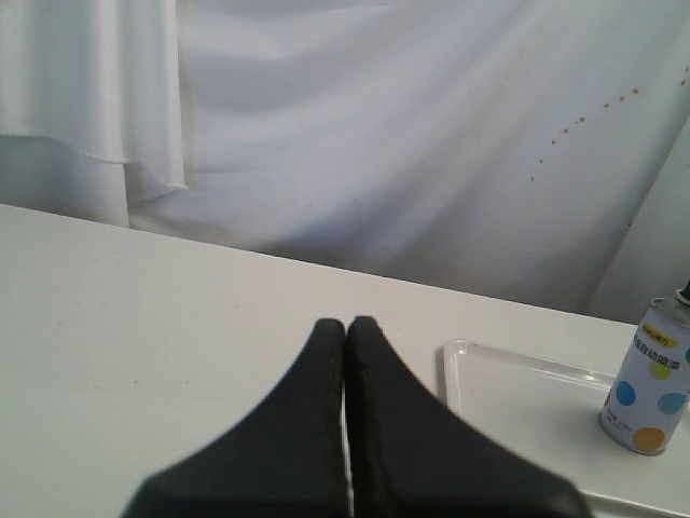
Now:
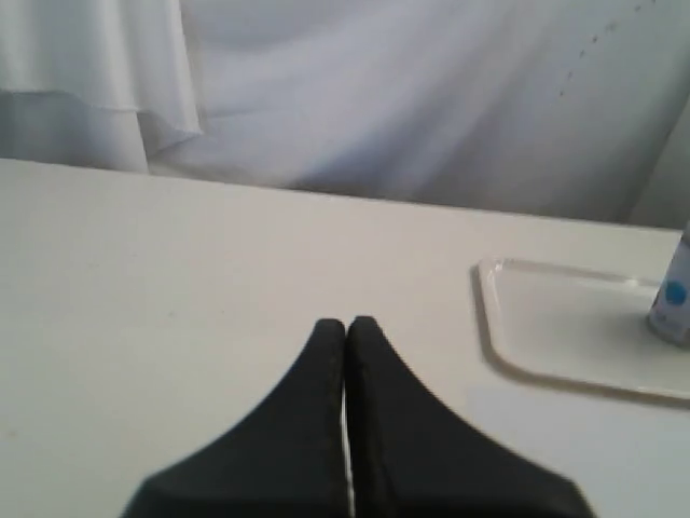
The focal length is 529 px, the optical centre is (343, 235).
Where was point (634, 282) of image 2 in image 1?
[590, 376]
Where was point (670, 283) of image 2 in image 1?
[621, 378]
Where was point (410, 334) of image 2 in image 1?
hidden
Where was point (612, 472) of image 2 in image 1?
out of view
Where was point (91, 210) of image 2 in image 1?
[66, 261]
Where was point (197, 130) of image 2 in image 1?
[182, 184]
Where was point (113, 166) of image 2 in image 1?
[94, 217]
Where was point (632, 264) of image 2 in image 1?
[589, 358]
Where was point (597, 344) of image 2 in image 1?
[551, 439]
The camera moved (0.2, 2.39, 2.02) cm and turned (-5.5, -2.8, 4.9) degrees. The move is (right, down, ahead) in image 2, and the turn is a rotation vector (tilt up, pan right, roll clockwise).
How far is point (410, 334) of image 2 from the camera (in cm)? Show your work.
Match in image 1: hidden, so can't triangulate
Depth by eye ≈ 46.4 cm
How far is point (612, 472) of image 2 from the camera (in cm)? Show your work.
Match in image 1: out of view, so can't triangulate
Depth by eye ≈ 35.1 cm
